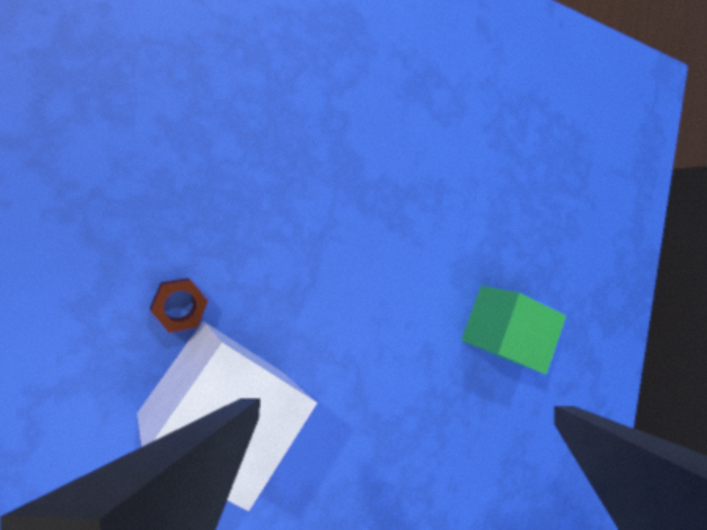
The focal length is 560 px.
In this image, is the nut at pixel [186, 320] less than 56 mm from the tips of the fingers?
no
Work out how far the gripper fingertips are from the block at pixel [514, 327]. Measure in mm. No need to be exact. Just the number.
133
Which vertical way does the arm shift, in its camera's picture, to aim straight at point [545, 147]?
up
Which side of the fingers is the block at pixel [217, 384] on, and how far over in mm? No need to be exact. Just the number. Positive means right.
-63
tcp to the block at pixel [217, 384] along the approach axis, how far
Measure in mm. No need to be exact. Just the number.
47
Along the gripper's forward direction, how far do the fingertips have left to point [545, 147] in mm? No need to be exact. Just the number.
166
